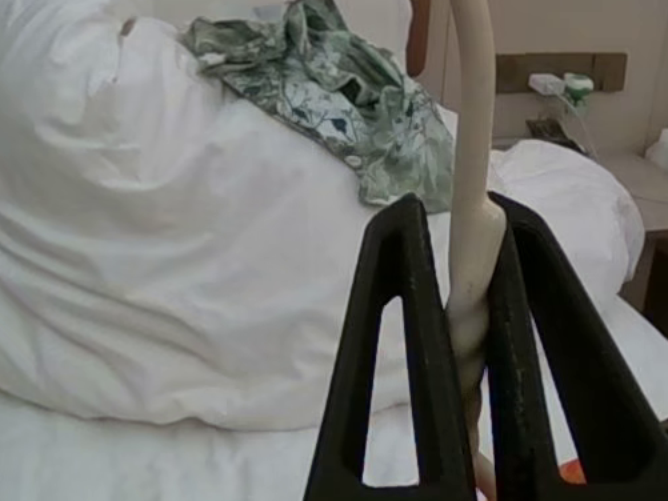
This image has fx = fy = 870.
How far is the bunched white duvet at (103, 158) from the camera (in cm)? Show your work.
Real size ≈ 44.5 cm
Edge pixels: (16, 394), (154, 21)
Apparent size = √((154 − 16)² + (394 − 21)²) = 398 px
Depth = focal length × real size ÷ apparent size = 870 × 44.5 ÷ 398 = 97.3 cm
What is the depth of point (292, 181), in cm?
91.2
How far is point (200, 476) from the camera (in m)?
0.854
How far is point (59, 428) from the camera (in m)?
0.904
